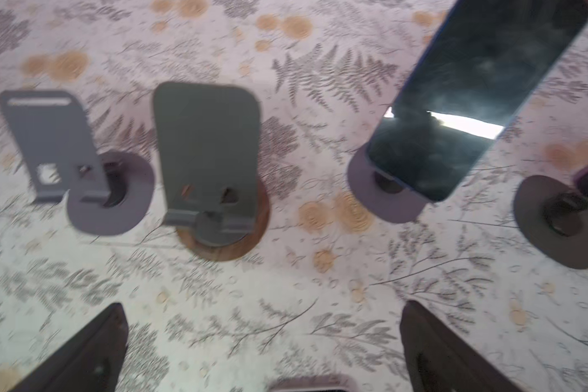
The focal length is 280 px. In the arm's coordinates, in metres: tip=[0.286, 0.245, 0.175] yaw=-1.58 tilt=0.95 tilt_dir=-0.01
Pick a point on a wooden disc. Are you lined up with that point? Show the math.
Wooden disc: pixel (225, 253)
Going straight down, the gripper lands at: (260, 316)
Gap right in the image ≈ -0.030 m
Gap up in the image ≈ 0.048 m
Image right, in the arm's axes = (cos(yaw), sin(yaw)) = (cos(-1.58), sin(-1.58)) = (-0.009, -1.000)
Image up, in the arm's axes = (-sin(yaw), cos(yaw)) = (1.000, -0.009)
Move = gap right × image right + gap up × image up = -0.030 × (-0.009, -1.000) + 0.048 × (1.000, -0.009) = (0.048, 0.030) m
Target = tip + move = (0.286, 0.245) + (0.048, 0.030) = (0.334, 0.275) m
Length of the move = √(0.048² + 0.030²) = 0.057 m
Lined up (within 0.02 m)? 0.057 ≥ 0.02, so no
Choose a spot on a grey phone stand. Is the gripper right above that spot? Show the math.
Grey phone stand: pixel (64, 138)
Going straight down, the gripper lands at: (260, 316)
Gap right in the image ≈ -0.142 m
Gap up in the image ≈ 0.109 m
Image right, in the arm's axes = (cos(yaw), sin(yaw)) = (cos(-1.58), sin(-1.58)) = (-0.009, -1.000)
Image up, in the arm's axes = (-sin(yaw), cos(yaw)) = (1.000, -0.009)
Move = gap right × image right + gap up × image up = -0.142 × (-0.009, -1.000) + 0.109 × (1.000, -0.009) = (0.110, 0.141) m
Target = tip + move = (0.286, 0.245) + (0.110, 0.141) = (0.396, 0.386) m
Length of the move = √(0.110² + 0.141²) = 0.179 m
Lined up (within 0.02 m)? 0.179 ≥ 0.02, so no
